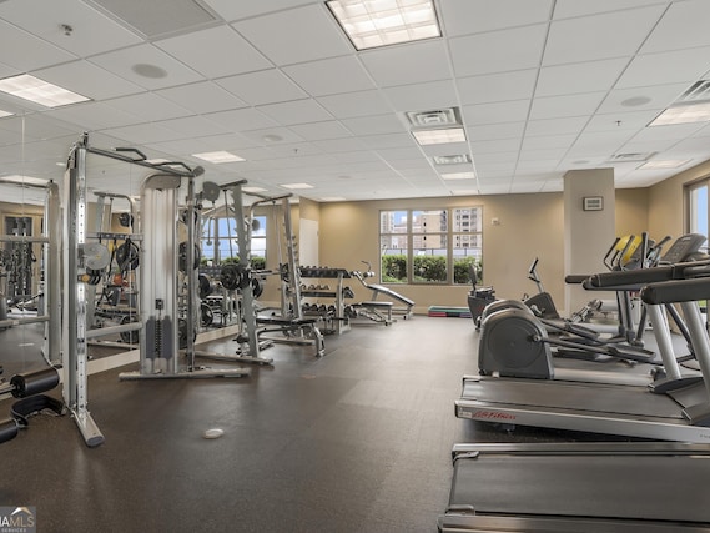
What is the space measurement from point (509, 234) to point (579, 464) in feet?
28.2

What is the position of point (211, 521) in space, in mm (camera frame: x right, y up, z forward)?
(-637, -1129, 1915)

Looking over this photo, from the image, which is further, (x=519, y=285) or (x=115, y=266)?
(x=519, y=285)

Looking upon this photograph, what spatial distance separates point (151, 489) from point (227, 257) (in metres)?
4.25

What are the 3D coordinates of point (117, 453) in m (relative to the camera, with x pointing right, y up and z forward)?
(-1.43, -1.13, 2.61)

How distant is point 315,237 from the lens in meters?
11.1

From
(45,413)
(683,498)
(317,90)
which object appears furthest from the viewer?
(317,90)

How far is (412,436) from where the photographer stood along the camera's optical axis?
287 centimetres

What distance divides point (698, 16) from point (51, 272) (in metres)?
5.59

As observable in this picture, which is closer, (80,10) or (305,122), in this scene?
(80,10)

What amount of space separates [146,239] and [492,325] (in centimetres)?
331

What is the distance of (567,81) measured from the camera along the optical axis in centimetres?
369

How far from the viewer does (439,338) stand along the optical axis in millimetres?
6616

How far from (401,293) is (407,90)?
23.5ft

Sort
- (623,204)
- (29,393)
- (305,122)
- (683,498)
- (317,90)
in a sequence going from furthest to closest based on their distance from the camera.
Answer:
(623,204), (305,122), (317,90), (29,393), (683,498)

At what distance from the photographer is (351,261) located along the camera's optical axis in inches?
440

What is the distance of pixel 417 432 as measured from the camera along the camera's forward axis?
293cm

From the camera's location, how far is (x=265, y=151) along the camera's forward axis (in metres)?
6.09

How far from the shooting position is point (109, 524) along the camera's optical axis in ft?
6.19

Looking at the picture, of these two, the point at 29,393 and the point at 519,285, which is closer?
the point at 29,393

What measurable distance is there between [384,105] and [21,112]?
3.73m

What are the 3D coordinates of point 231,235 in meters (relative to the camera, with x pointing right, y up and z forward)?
(-1.73, 0.44, 6.05)

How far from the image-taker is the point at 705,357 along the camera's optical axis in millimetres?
2031
